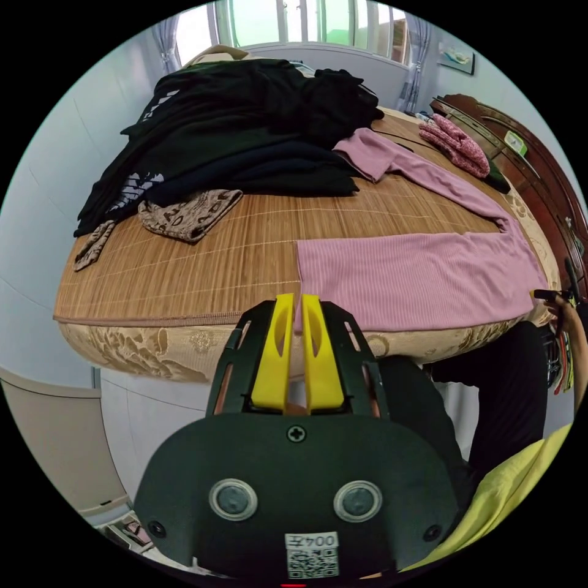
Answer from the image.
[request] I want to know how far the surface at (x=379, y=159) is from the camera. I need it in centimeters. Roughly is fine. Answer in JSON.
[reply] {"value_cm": 40}
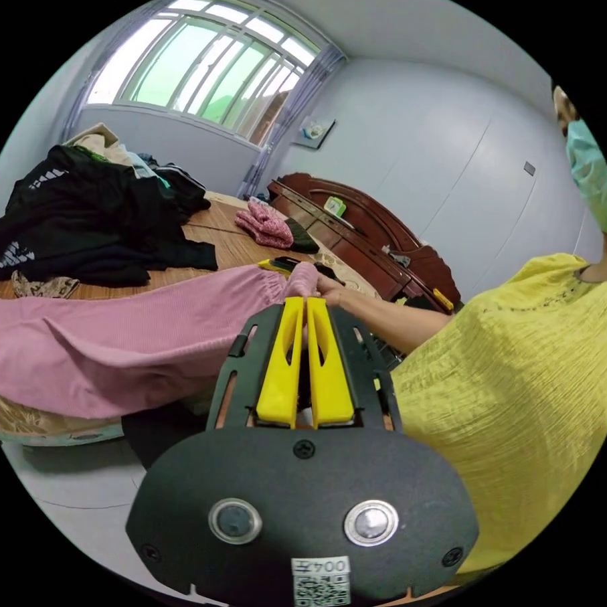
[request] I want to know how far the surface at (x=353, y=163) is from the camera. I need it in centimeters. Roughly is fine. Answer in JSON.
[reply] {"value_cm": 241}
